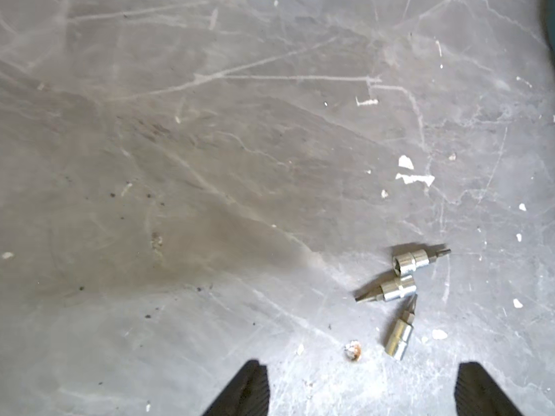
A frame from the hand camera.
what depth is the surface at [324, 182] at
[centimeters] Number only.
18.2
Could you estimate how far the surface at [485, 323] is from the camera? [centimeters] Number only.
18.0
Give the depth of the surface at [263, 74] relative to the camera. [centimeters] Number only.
18.3
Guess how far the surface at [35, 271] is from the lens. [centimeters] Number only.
18.4
